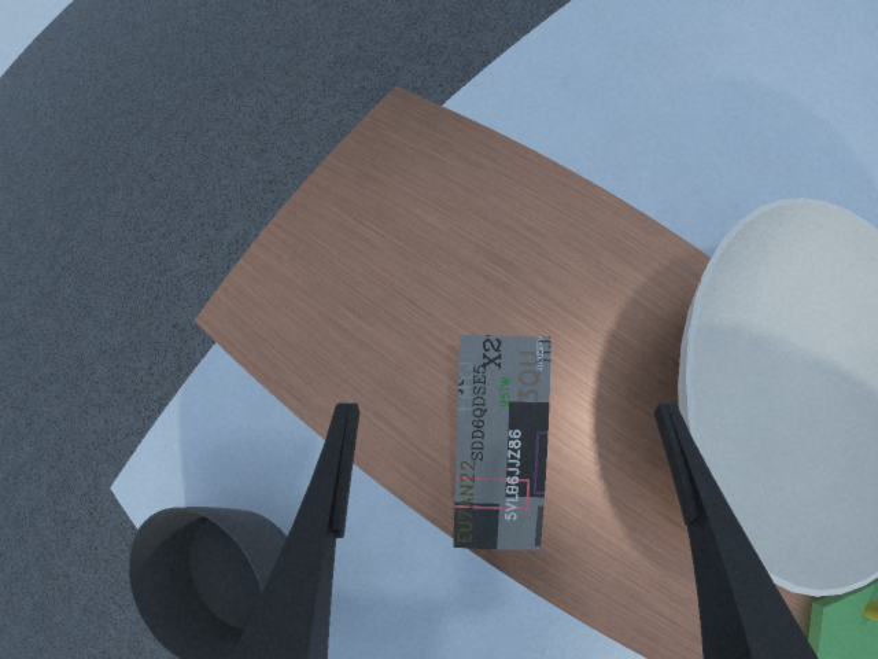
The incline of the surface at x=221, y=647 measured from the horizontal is 85 degrees.
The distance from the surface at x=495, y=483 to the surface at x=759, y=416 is 160 mm.
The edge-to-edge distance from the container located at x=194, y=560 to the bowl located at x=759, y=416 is 192 mm.
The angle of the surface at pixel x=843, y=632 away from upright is 90 degrees.
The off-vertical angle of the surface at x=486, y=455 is 79 degrees.
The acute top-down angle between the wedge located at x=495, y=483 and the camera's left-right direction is 87 degrees.
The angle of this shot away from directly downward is 17 degrees.
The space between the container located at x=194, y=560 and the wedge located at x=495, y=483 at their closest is 87 mm.
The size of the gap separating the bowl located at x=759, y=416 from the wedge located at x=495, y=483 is 64 mm.
